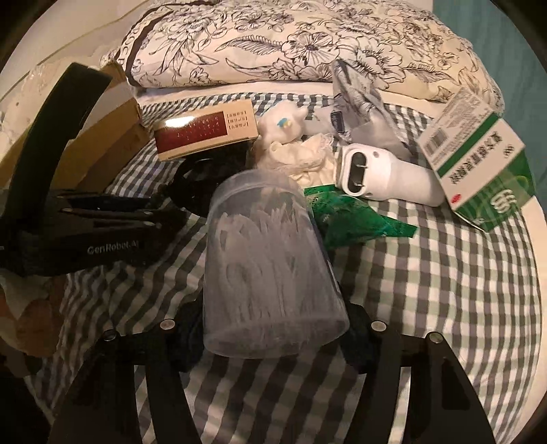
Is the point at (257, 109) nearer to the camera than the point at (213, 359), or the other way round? Pretty sure it's the point at (213, 359).
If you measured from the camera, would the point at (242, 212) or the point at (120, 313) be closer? I'd say the point at (242, 212).
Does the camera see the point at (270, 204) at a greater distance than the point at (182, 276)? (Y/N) N
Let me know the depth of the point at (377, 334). Maybe 7 centimetres.
